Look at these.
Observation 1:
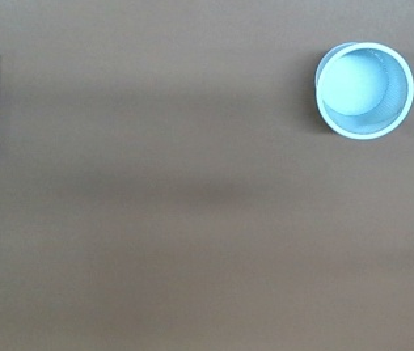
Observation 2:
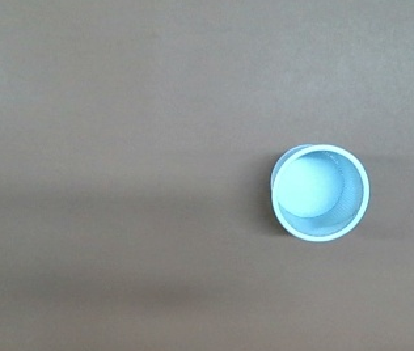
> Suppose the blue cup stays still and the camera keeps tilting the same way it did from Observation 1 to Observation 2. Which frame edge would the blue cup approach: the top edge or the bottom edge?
The bottom edge
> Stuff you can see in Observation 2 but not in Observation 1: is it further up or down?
Up
